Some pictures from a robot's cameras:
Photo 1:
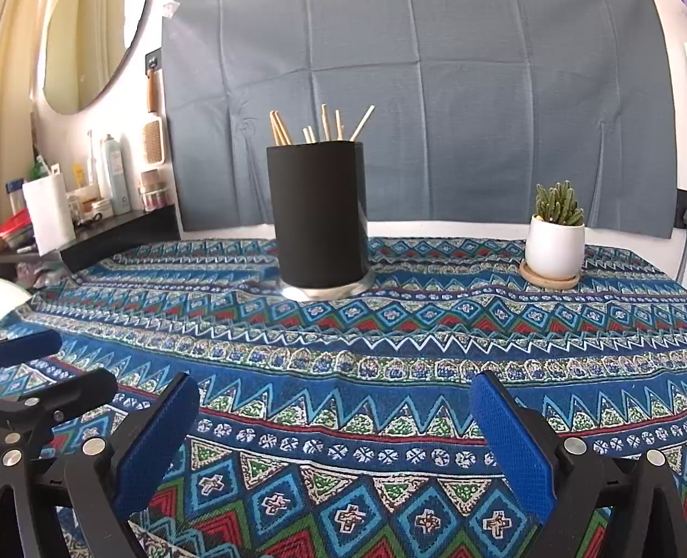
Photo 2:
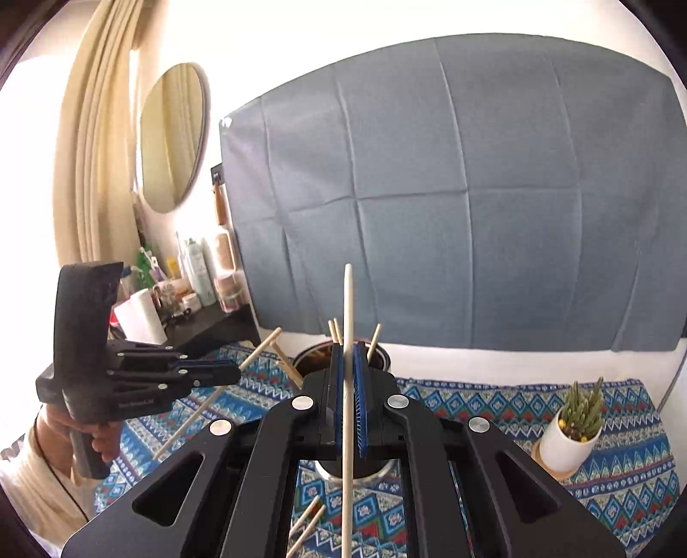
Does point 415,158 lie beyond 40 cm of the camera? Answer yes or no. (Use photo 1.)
Yes.
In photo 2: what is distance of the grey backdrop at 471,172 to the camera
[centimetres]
It's about 37.1 cm away.
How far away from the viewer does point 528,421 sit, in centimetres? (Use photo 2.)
It's roughly 28.2 cm from the lens.
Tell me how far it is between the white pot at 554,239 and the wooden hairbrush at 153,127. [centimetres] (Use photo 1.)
About 83.9 cm.
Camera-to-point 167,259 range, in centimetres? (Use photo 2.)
I'd say 89.5 cm.
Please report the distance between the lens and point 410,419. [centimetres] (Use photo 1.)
Looks like 19.2 cm.
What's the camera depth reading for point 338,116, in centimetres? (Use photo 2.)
Close to 44.0 cm.
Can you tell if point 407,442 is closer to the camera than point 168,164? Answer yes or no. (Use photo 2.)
Yes.
